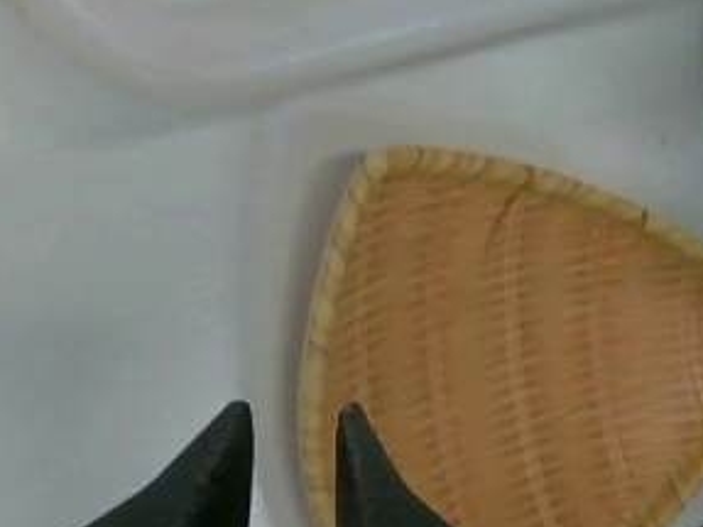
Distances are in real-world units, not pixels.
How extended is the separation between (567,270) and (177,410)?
172mm

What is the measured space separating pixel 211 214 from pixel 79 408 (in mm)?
80

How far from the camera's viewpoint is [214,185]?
1.105 feet

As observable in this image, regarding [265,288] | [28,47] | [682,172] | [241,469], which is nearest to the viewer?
[241,469]

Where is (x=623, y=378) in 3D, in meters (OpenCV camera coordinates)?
(0.119, 0.051, 0.422)

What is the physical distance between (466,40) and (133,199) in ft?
0.436

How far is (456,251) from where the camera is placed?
37.6cm

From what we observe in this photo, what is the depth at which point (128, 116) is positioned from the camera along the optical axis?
0.320 m

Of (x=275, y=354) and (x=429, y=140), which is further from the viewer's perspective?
(x=429, y=140)

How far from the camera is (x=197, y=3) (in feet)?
1.083

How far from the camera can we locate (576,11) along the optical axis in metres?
0.264

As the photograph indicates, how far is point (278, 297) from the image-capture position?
1.156 feet

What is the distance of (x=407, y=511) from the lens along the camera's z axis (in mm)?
100

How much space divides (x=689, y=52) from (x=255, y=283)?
248mm

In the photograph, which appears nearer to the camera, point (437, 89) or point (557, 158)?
point (437, 89)

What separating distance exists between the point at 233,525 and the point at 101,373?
0.203 metres

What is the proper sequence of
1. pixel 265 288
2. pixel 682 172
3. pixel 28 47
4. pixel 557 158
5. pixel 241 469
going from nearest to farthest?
pixel 241 469
pixel 28 47
pixel 265 288
pixel 557 158
pixel 682 172

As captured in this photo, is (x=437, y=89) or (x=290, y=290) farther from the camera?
(x=437, y=89)

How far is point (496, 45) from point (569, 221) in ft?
0.257

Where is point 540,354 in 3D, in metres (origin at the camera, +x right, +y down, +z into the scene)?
(0.080, 0.039, 0.411)

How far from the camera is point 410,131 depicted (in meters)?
0.379

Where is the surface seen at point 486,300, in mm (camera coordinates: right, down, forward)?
(55, 15, 393)

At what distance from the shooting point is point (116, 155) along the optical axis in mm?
318
